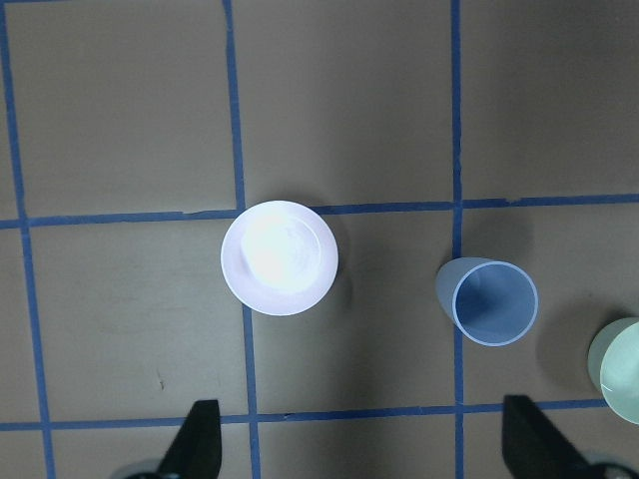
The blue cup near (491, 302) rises one hundred four millimetres from the table.
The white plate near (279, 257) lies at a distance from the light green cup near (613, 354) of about four hundred one millimetres.
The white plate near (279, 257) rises thirty-five millimetres from the table.
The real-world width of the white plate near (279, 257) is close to one hundred twenty millimetres.
